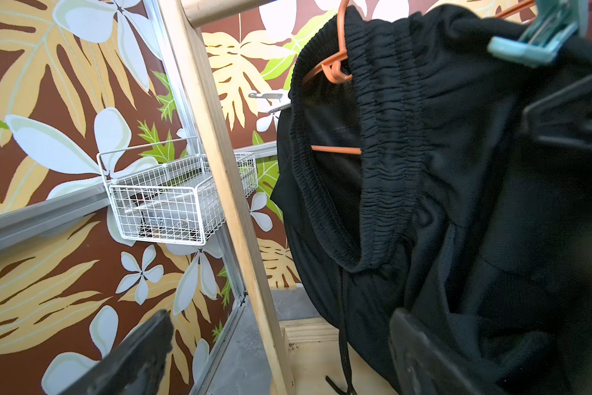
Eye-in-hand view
Query: Would a person facing the camera see the wooden rack post seen at (187, 47) to the right of the teal clothespin seen at (536, 40)?
Result: yes
Query: Suppose a depth sensor read the wooden rack post seen at (187, 47) as exactly as far away as the teal clothespin seen at (536, 40), and the reading for the teal clothespin seen at (536, 40) was accurate. Was the reading for the wooden rack post seen at (187, 47) too high or too low?
Result: too low
Query: To drag the teal clothespin seen at (536, 40) away from the wooden rack post seen at (187, 47), should I pull it leftward in the picture?
Result: no
Query: Would a camera move just long enough to touch the wooden rack post seen at (187, 47) be too short to touch the teal clothespin seen at (536, 40)?
Result: no
